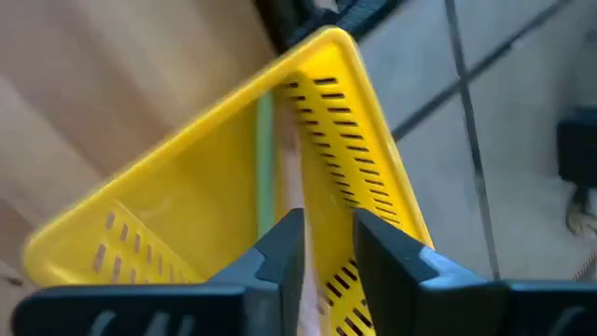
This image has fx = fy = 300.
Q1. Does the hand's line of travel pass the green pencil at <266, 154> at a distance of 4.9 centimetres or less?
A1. yes

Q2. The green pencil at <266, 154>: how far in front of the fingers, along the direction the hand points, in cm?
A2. ~5.5 centimetres

